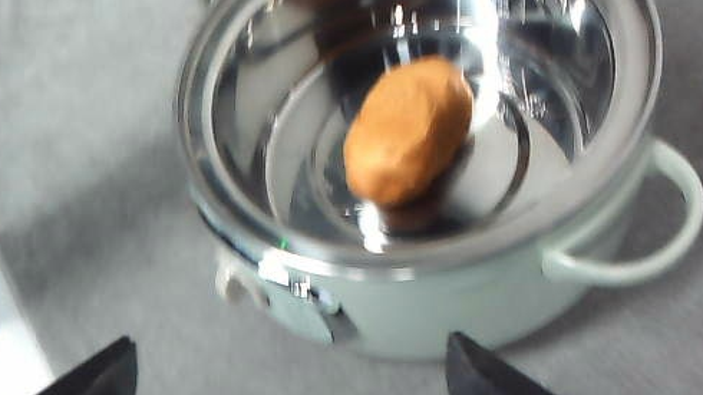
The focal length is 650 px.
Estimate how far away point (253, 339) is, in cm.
42.3
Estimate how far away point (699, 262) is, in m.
0.370
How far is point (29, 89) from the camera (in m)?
0.601
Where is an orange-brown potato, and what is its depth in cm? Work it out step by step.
Position in the image: (409, 129)
Endpoints: (368, 198), (448, 61)
Size in pixels = sqrt((448 - 368)^2 + (198 - 61)^2) = 159 px
True size ≈ 9.0 cm
Depth = focal length * true size / size in pixels = 650 * 9.0 / 159 = 36.8 cm
